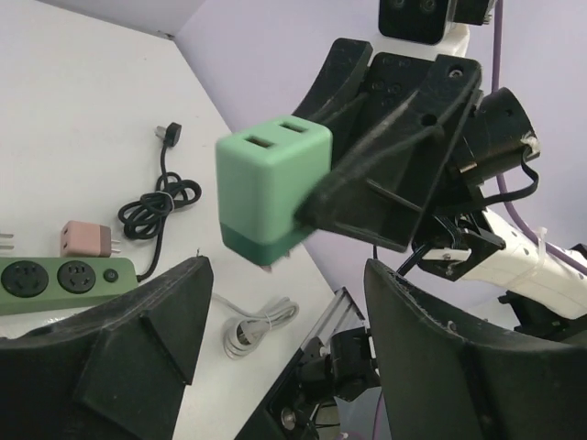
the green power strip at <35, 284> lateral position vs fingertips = 24.1cm to the left
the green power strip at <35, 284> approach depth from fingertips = 7.9cm
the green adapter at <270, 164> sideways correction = 0.4cm to the left
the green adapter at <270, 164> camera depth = 11.3cm
